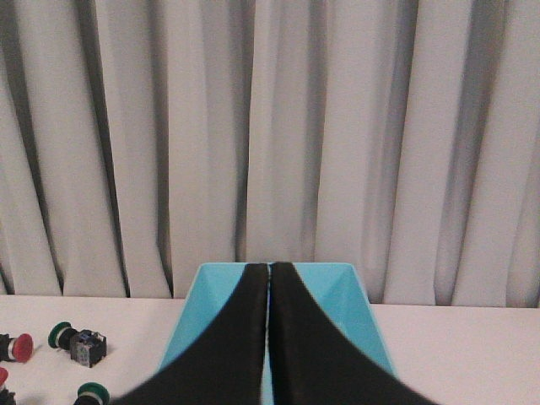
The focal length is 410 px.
(1) Which of the surface at column 214, row 132 and the surface at column 79, row 279 is the camera farther from?
Solution: The surface at column 79, row 279
(2) If I'm looking through this camera, how far away is the surface at column 313, row 29, in millimetres? No need to be exact.
Solution: About 582 millimetres
(3) Determine whether the surface at column 167, row 234 is located at a distance greater than 300 millimetres from the camera. Answer yes or no.
Solution: Yes
(4) I want to know how far the surface at column 218, row 147 is from the camera. Give it in millimetres. No need to be exact.
Solution: About 622 millimetres
(5) From this vantage point, how far off is the surface at column 158, row 358, in millimetres? No need to be exact.
Solution: About 579 millimetres
(6) Estimate the true distance between the surface at column 67, row 385 and the surface at column 167, row 234. Give it in millimetres. No need to be exact.
Solution: About 254 millimetres
(7) Find the depth of the surface at column 67, row 385. Give it in millimetres. No need to be exact.
Solution: About 532 millimetres
